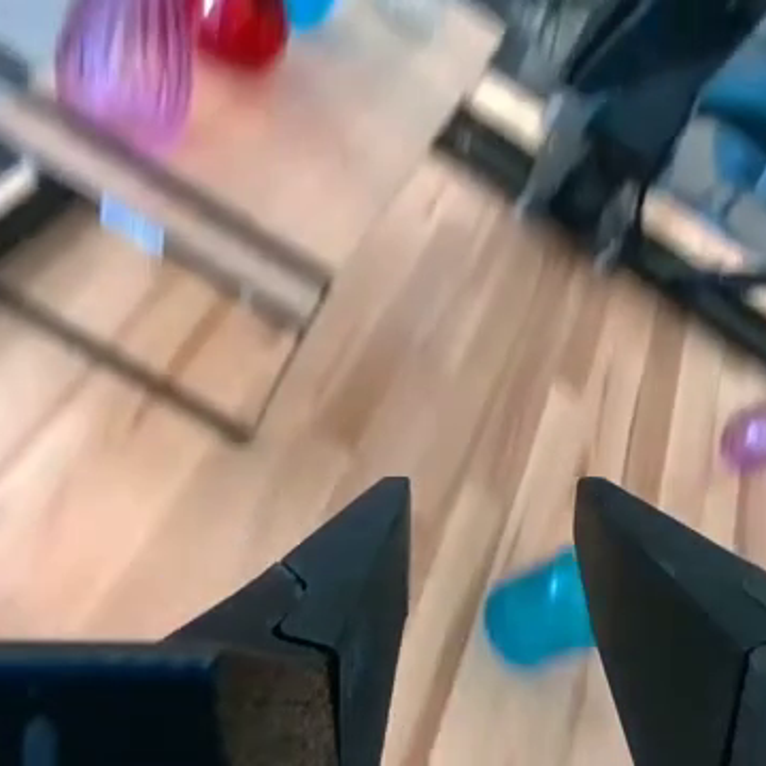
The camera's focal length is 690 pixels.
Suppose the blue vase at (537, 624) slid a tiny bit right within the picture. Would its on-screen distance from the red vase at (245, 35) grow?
yes
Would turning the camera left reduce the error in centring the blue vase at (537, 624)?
no
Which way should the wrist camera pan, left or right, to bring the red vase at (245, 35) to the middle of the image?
left
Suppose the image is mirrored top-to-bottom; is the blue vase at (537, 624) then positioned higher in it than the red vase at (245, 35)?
yes
